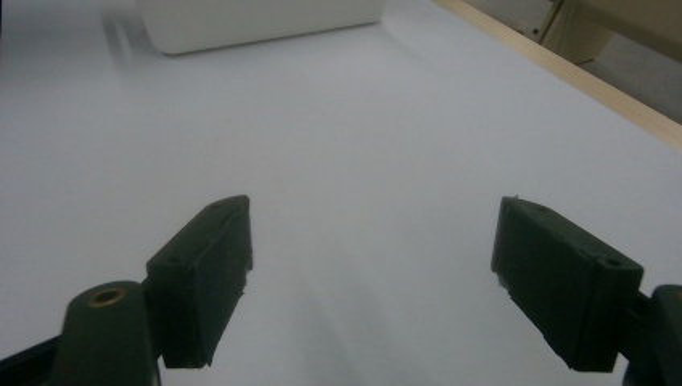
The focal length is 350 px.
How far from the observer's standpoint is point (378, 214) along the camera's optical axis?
0.233m

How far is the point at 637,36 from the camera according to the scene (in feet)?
4.374

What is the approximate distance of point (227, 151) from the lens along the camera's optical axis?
26.0cm

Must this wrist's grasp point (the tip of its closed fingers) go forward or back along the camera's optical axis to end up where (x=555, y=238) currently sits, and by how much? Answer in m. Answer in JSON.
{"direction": "back", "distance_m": 0.036}

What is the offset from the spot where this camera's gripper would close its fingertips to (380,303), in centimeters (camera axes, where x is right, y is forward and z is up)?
(1.3, 8.0, -5.4)

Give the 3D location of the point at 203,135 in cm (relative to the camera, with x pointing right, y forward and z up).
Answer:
(-10.6, 26.9, 4.4)

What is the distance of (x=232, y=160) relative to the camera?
255 millimetres

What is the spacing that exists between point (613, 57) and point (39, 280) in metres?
2.627

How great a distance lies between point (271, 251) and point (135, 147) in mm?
137

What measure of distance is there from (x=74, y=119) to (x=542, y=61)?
1.667ft

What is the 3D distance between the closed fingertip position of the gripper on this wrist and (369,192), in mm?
134

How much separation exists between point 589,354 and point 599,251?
0.83 inches

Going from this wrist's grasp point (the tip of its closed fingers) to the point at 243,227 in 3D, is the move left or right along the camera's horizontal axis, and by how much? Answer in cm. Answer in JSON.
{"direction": "left", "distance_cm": 3.3}

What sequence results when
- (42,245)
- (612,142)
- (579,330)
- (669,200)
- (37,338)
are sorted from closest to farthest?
(579,330) < (37,338) < (42,245) < (669,200) < (612,142)

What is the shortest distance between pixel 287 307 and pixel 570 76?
43.9 centimetres

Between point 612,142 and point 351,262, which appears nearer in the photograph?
point 351,262

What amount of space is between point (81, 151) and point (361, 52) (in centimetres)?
27.3

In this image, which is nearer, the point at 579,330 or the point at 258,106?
the point at 579,330

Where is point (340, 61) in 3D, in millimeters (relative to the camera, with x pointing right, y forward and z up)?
(0, 361, 135)

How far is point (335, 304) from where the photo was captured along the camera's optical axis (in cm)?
19.0

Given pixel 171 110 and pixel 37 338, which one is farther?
pixel 171 110

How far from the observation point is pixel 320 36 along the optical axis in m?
0.392

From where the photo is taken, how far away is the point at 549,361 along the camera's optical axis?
178 mm

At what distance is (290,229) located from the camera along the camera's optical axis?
0.220 m

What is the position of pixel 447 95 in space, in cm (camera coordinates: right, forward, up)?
(10.4, 33.6, 9.3)

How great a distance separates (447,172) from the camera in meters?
0.266

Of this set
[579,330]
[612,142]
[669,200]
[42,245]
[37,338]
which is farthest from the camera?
[612,142]
